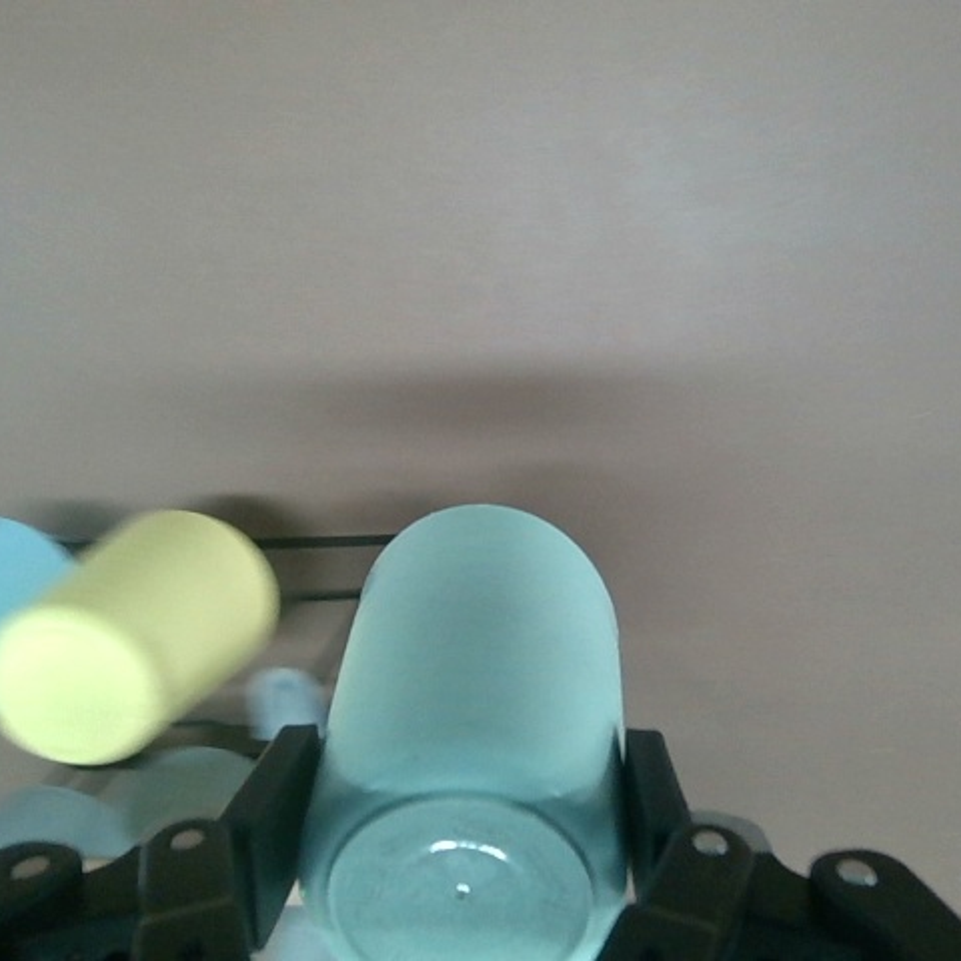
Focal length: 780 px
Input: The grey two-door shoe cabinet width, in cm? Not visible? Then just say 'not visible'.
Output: not visible
Input: Judging by the image, how wide do you think the yellow cup is, in cm? Not visible? Then just say 'not visible'.
Output: 6 centimetres
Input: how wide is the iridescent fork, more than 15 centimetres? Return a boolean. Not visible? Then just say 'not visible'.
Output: not visible
